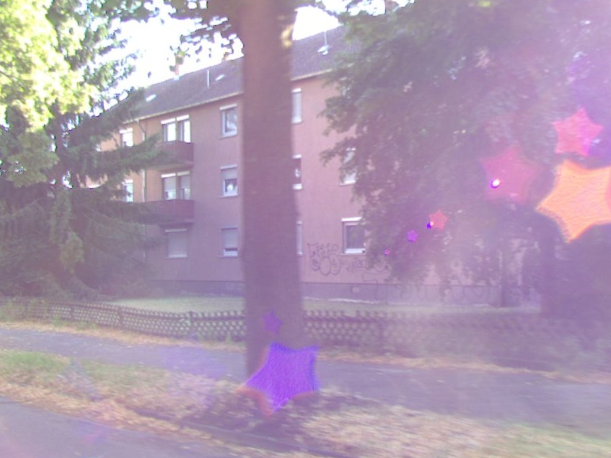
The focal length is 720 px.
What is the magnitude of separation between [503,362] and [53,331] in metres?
11.9

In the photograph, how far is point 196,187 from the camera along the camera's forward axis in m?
35.8

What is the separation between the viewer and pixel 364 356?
1093 centimetres

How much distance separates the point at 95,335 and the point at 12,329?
3.79 metres

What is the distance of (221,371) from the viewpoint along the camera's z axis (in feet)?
33.5

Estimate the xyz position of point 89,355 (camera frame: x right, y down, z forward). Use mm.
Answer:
(-3942, 2245, 13346)

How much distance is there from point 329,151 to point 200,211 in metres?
8.84

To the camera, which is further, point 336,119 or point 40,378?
point 336,119

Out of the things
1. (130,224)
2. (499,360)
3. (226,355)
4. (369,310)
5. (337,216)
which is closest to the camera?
(499,360)

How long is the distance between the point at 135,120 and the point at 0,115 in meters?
14.9

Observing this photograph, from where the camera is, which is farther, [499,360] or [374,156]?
[374,156]

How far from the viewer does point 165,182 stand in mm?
37882

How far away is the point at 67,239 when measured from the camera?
29872 millimetres

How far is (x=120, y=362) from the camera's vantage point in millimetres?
11766

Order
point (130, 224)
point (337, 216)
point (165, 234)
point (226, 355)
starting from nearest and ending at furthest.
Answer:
point (226, 355), point (337, 216), point (130, 224), point (165, 234)

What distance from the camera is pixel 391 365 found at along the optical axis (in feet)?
33.4

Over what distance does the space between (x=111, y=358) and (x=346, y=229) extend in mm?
17328

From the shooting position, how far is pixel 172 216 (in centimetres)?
3514

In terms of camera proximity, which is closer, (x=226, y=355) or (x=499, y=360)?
(x=499, y=360)

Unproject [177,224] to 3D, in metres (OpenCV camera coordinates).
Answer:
(-6.11, -0.17, 35.07)

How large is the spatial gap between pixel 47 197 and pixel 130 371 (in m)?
22.5

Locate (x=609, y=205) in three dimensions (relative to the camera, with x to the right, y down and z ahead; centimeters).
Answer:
(437, -33, 1010)

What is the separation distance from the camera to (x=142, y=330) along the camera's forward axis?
15744 mm
